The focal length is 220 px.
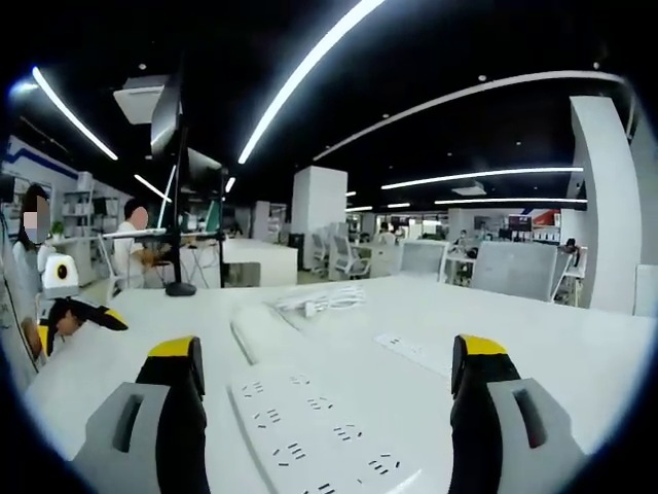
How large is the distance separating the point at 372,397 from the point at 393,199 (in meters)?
5.057

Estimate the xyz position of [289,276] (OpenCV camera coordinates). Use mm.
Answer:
(-379, 309, 2145)

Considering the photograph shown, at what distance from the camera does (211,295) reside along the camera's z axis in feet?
1.814

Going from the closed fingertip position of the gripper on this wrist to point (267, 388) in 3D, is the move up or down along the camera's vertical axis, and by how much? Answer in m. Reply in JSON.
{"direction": "down", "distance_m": 0.089}

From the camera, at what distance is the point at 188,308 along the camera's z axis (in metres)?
0.431

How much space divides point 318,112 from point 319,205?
1995 millimetres

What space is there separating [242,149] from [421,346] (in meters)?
4.385

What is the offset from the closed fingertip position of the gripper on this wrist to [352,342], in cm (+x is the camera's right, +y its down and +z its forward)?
(3.2, 11.5, 22.7)

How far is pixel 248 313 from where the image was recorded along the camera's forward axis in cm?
45.9

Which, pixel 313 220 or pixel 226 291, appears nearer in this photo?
pixel 226 291

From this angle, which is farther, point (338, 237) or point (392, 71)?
point (338, 237)

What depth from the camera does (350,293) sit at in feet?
1.737

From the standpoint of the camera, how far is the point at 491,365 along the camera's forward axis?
0.061 m

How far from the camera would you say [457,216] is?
12.992 ft

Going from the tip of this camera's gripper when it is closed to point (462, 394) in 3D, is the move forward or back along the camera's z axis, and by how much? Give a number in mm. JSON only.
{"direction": "back", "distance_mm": 69}

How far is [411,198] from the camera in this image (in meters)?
4.658

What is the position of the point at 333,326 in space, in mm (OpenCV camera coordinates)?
(13, 164, 419)

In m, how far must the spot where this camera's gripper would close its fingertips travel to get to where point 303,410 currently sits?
0.099

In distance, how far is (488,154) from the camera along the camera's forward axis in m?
2.888

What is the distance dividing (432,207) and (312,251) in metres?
2.811

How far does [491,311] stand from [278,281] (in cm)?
188.5

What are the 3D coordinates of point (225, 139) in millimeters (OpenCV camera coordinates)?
(-1892, -1974, 3390)

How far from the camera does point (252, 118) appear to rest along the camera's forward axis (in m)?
2.814

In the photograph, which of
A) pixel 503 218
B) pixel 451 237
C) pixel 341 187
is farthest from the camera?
pixel 341 187

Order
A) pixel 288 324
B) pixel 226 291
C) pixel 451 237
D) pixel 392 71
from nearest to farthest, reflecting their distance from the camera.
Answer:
pixel 288 324 < pixel 226 291 < pixel 392 71 < pixel 451 237

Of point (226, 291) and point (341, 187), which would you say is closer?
point (226, 291)

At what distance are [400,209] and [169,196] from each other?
4778 mm
